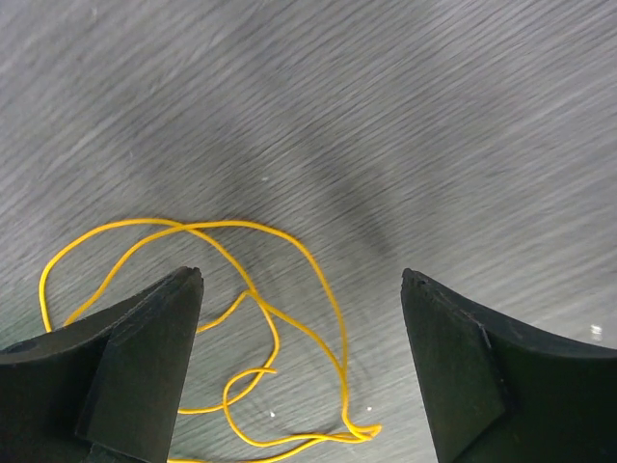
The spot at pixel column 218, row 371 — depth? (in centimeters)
18.4
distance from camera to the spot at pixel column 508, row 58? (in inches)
5.1
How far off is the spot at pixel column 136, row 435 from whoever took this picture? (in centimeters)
9.3
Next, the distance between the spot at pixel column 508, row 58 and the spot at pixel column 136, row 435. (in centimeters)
16.2
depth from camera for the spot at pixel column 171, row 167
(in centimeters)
14.8
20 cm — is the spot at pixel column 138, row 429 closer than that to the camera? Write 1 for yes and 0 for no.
1
